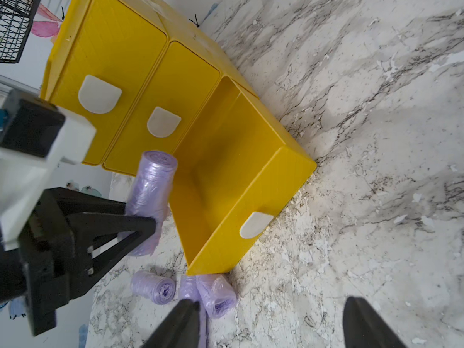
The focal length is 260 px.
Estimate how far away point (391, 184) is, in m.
0.238
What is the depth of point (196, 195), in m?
0.419
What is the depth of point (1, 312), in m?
0.566
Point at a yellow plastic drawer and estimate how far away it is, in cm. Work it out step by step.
Position in the image: (183, 81)
Edge pixels: (131, 174), (197, 55)
Span in pixels = √((197 − 131)² + (174 − 55)²) = 136 px
Real span ≈ 18.0 cm
Depth = focal length × real span ÷ span in pixels = 260 × 18.0 ÷ 136 = 34.4 cm
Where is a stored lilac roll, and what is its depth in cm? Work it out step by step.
Position in the image: (217, 292)
Edge pixels: (205, 275), (226, 312)
Span in pixels = √((226 − 205)² + (312 − 275)²) = 43 px
Real span ≈ 5.0 cm
Depth = focal length × real span ÷ span in pixels = 260 × 5.0 ÷ 43 = 30.2 cm
